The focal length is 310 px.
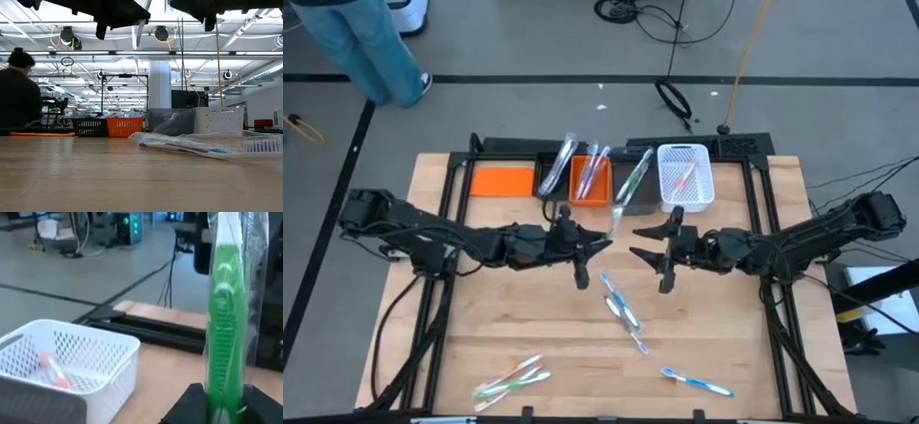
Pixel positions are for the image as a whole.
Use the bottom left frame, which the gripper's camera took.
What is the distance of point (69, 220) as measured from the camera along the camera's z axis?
4.654 m

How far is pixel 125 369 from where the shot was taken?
0.439 metres

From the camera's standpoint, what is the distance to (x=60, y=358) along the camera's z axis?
0.554 meters

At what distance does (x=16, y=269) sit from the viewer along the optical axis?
3.867 m

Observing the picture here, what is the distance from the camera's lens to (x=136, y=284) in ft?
11.425

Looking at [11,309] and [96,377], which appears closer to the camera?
[96,377]

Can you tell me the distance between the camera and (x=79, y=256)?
4439 millimetres

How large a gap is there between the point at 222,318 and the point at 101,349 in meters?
0.439

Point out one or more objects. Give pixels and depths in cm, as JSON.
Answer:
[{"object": "wrapped green toothbrush", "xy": [224, 348], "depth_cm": 8.8}]

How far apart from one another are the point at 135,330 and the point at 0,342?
26.0cm

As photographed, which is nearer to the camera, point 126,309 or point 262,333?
point 262,333

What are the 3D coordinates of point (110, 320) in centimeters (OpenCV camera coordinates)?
(-6.3, 0.7, 69.3)

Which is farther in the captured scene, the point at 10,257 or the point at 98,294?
the point at 10,257

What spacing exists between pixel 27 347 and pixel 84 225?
445.3 cm

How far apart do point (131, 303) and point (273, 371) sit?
1.335 ft

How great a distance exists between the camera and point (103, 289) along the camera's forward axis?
3.323 metres

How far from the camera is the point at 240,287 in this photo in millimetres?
87

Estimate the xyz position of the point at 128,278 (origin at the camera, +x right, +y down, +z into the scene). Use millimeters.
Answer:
(-135, -436, 3611)
